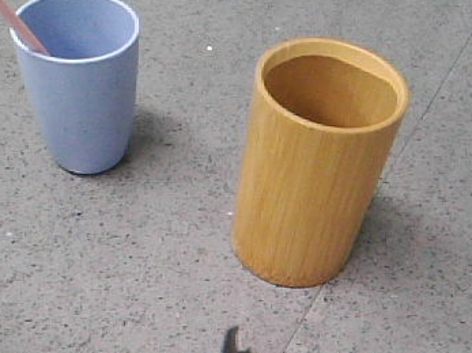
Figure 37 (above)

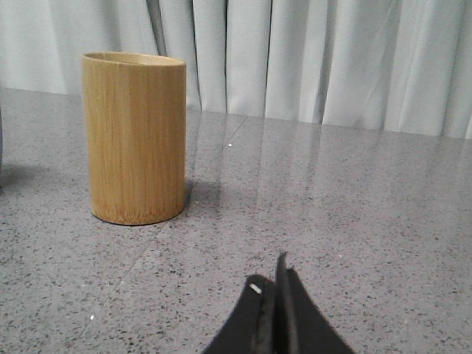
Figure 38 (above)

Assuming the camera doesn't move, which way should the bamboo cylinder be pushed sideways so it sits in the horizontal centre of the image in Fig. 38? Right
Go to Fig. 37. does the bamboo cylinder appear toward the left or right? Right
